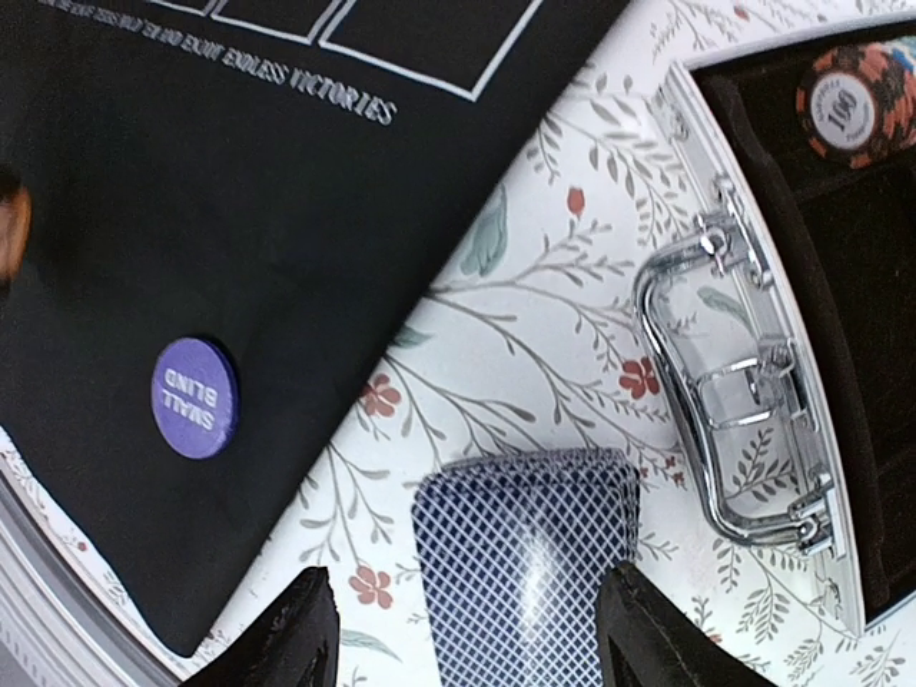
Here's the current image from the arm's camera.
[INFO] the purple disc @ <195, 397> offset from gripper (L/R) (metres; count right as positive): -0.103
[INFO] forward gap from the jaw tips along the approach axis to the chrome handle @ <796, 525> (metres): 0.022
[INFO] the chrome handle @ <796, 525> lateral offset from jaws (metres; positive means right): +0.105
